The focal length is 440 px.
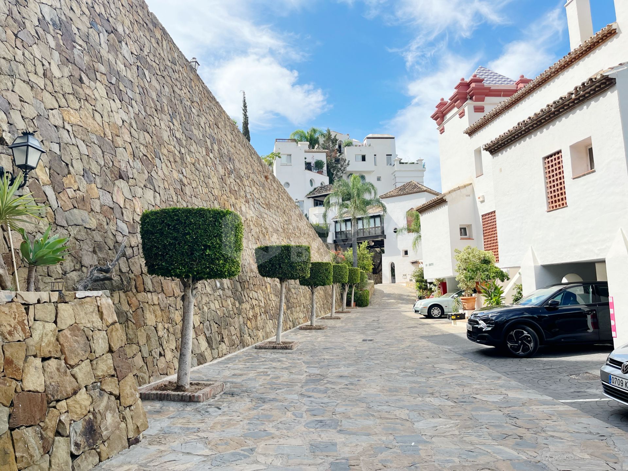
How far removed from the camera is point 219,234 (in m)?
6.86

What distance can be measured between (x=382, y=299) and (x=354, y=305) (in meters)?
4.11

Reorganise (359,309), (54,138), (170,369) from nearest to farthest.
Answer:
(54,138) → (170,369) → (359,309)

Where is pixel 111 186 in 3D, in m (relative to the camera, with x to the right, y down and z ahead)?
(-3.65, -0.89, 8.00)

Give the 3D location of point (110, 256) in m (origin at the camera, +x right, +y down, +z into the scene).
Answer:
(-3.41, 0.35, 7.43)

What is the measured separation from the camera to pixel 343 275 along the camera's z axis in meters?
23.2

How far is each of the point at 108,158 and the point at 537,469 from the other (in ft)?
26.0

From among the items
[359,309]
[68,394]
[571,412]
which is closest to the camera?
[68,394]

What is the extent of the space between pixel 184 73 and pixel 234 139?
3.85 m

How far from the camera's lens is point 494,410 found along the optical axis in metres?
5.73

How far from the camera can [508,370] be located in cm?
858

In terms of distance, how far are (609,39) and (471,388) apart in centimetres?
1418

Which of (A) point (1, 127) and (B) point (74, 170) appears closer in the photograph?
(A) point (1, 127)

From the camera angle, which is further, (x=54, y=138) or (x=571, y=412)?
(x=54, y=138)

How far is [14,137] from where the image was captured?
5.89m

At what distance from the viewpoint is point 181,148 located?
456 inches

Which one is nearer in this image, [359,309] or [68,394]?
[68,394]

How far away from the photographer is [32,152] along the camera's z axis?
17.5 feet

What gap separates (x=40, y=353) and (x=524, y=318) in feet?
31.0

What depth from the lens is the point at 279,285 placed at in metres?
17.7

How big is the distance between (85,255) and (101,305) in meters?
2.79

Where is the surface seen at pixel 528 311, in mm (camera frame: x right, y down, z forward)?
(4827, 1717, 9977)

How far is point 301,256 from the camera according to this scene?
13.0 m
